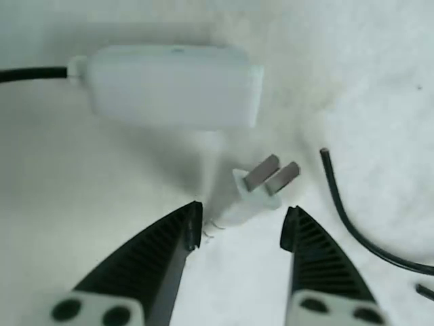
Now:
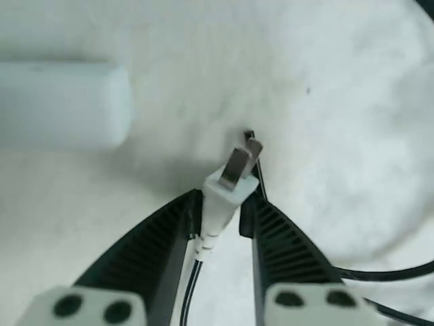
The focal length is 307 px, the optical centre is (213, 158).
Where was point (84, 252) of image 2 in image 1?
hidden
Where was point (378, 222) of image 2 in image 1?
out of view
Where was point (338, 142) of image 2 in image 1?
out of view
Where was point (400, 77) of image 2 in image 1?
out of view
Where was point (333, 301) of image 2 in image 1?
on the gripper
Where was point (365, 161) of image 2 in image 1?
out of view
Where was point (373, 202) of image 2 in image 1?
out of view
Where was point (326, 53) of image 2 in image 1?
out of view
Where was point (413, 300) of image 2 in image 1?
out of view
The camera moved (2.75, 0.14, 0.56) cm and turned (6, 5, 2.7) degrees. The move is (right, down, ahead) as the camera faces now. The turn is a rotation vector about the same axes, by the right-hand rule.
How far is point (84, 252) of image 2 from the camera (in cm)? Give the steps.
Match in image 1: hidden, so can't triangulate
Depth by eye ≈ 13.0 cm
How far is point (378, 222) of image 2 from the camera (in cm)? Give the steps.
Match in image 1: out of view, so can't triangulate
Depth by eye ≈ 14.5 cm
